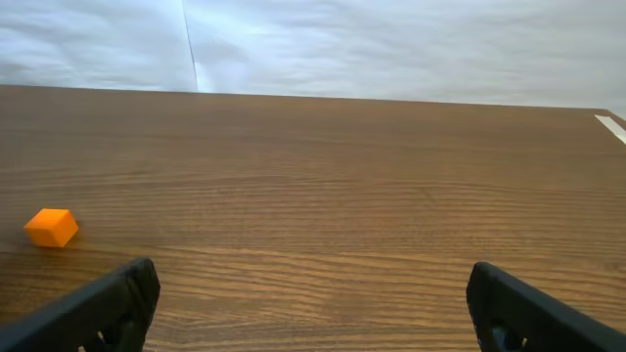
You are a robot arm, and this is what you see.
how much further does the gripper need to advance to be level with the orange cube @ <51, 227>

Around 7 inches to go.

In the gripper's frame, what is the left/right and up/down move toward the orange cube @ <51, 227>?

Move the gripper 10 inches to the left and 4 inches down.

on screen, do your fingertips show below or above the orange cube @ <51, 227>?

The fingertips appear below the orange cube @ <51, 227> in the frame.

